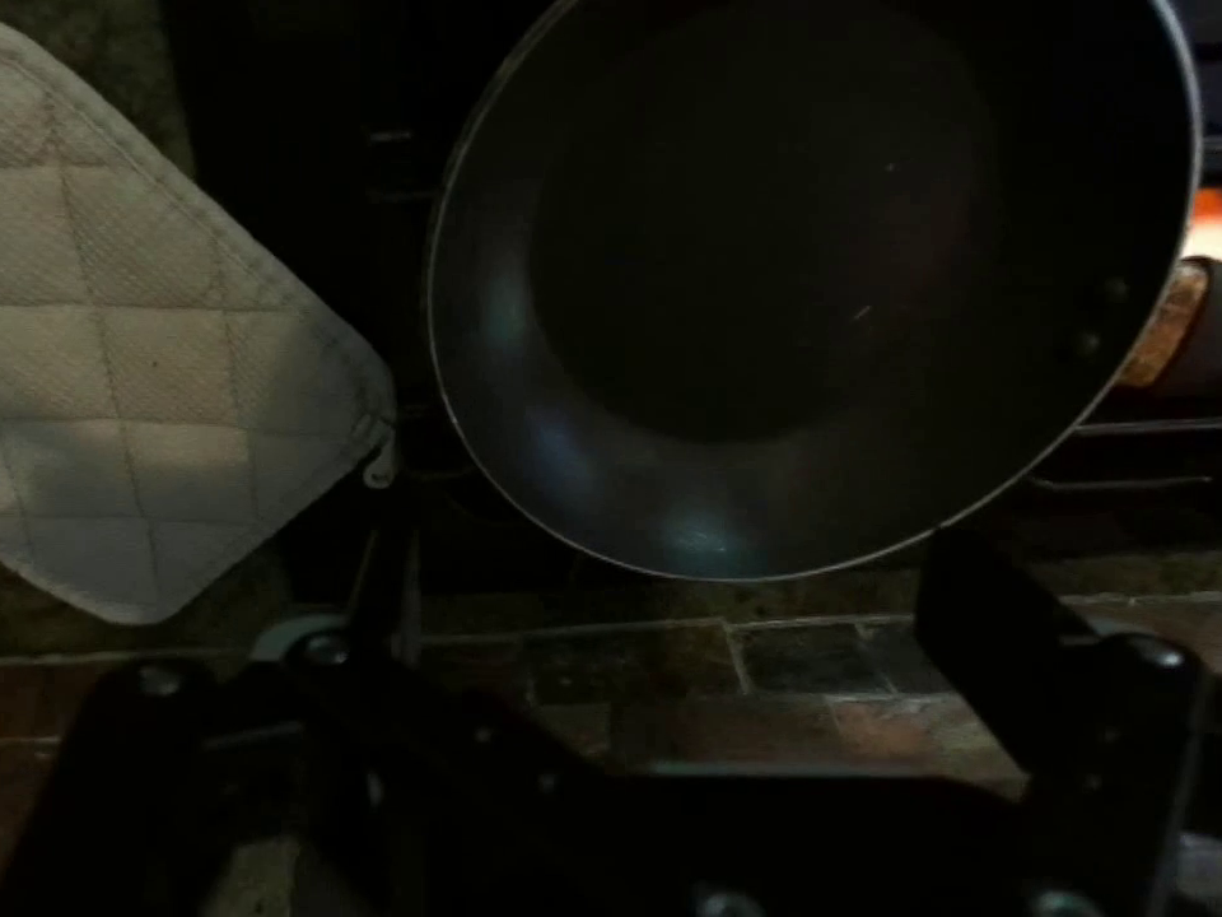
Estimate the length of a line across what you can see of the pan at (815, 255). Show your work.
Real size ≈ 19.7 cm
Edge pixels: (424, 291), (1165, 291)
Apparent size = 1165 - 424 = 741 px
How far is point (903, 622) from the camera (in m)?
0.454
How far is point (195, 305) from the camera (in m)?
0.336
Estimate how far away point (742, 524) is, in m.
0.312
